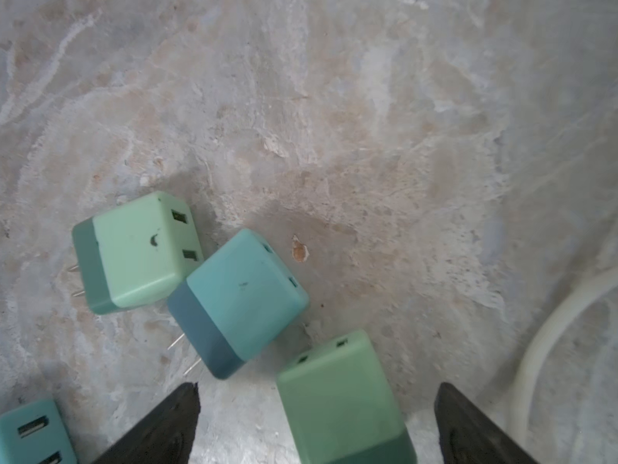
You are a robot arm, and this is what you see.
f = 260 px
Going by depth from the camera, is the point at (x=355, y=434) the nearer one relative to the point at (x=146, y=33)? Reply YES or NO.

YES

Is it the point at (x=233, y=426) or the green plastic cube plug at (x=338, y=401) that's farther from the camera?

the point at (x=233, y=426)

Determine whether the point at (x=331, y=360) or the point at (x=269, y=170) is closer to the camera.

the point at (x=331, y=360)

Distance of the point at (x=269, y=170) relative to the green plastic cube plug at (x=338, y=401)?

102 mm

Please determine how far apart the point at (x=187, y=212) and the point at (x=92, y=242) are.

40 mm

Camera-to-point at (x=92, y=242) range?

114 mm

distance camera the point at (x=187, y=212)

133 mm

